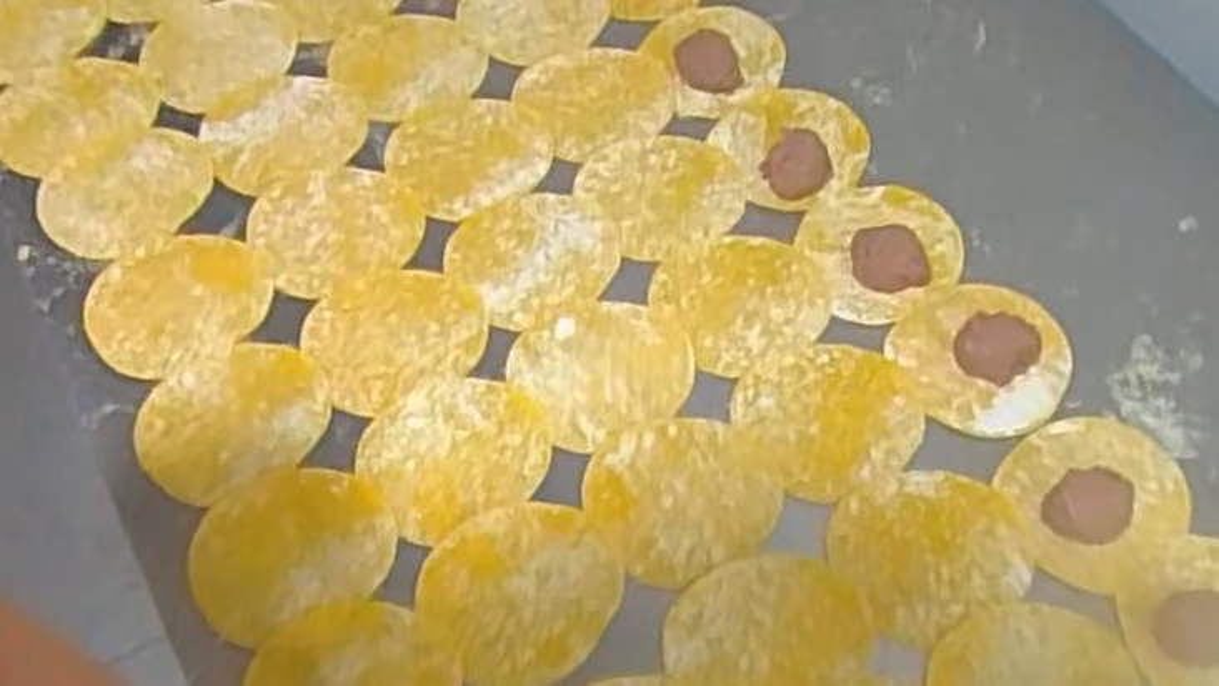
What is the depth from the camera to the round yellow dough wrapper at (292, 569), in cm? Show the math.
Edge pixels: (193, 596), (385, 508)
Real span across the view ≈ 9.3 cm
Apparent span = √((385 - 193)² + (596 - 508)²) = 211 px
Focal length ≈ 1210 px
Distance from the camera = focal length × real span / apparent span = 1210 × 9.3 / 211 = 53.3 cm
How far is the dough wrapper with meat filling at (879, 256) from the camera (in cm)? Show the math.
Edge pixels: (832, 306), (963, 236)
Real span across the view ≈ 7.5 cm
Apparent span = √((963 - 832)² + (306 - 236)²) = 149 px
Distance from the camera = focal length × real span / apparent span = 1210 × 7.5 / 149 = 60.9 cm
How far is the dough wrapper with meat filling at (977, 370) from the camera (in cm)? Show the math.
Edge pixels: (884, 353), (1072, 353)
Real span across the view ≈ 9.0 cm
Apparent span = 1072 - 884 = 188 px
Distance from the camera = focal length × real span / apparent span = 1210 × 9.0 / 188 = 57.9 cm
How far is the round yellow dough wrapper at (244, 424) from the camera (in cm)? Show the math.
Edge pixels: (139, 464), (321, 377)
Real span across the view ≈ 9.4 cm
Apparent span = √((321 - 139)² + (464 - 377)²) = 202 px
Distance from the camera = focal length × real span / apparent span = 1210 × 9.4 / 202 = 56.3 cm
